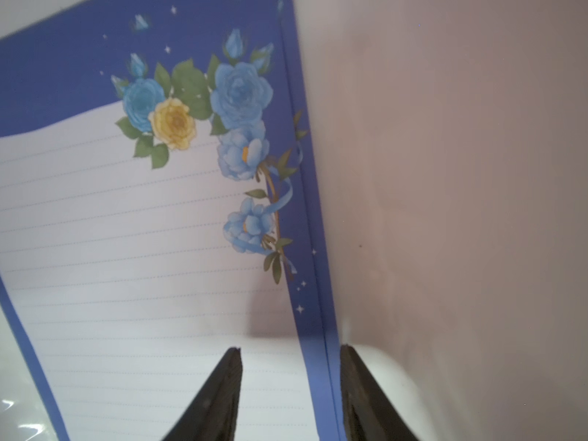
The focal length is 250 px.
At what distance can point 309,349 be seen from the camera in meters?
0.111

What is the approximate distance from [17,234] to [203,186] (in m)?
0.099

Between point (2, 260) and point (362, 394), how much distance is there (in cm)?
17.6

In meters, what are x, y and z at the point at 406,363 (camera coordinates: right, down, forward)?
(0.048, 0.056, 0.105)

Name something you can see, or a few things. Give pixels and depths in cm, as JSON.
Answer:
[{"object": "box wall", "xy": [487, 191], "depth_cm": 8.4}]

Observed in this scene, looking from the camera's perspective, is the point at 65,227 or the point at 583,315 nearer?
the point at 583,315

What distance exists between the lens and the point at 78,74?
9.5 centimetres

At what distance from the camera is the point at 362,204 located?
3.64 inches

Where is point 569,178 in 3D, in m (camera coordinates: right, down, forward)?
(0.090, -0.013, 0.081)

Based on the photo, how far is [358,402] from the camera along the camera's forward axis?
0.066 meters

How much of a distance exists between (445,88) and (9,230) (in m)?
0.194

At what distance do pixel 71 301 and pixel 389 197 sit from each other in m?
0.155

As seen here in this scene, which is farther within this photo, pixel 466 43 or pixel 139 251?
pixel 139 251

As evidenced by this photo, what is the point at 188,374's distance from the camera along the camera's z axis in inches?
4.89

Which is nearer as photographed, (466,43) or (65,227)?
(466,43)

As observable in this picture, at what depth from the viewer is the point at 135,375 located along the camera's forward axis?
0.129m

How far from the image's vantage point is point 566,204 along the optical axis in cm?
8.3

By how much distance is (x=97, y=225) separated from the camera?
0.109m
